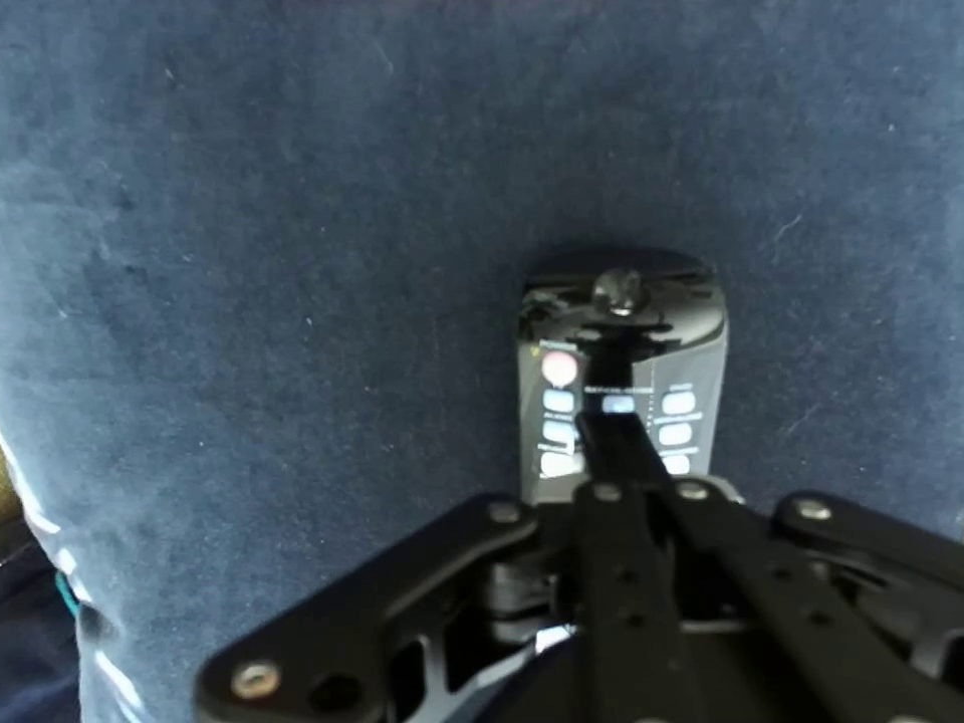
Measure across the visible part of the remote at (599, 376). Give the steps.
Physical span: about 4.9 cm
Opposite edges: (520, 379), (722, 372)
Span in pixels = sqrt((722 - 520)^2 + (379 - 372)^2) = 202 px
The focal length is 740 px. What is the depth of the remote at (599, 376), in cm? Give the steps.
Depth = focal length * physical span / span in pixels = 740 * 4.9 / 202 = 18.0 cm
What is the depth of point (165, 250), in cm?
19.0
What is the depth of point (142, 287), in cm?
19.4
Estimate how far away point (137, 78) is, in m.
0.177
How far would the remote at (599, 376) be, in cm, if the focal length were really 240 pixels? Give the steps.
Depth = focal length * physical span / span in pixels = 240 * 4.9 / 202 = 5.8 cm
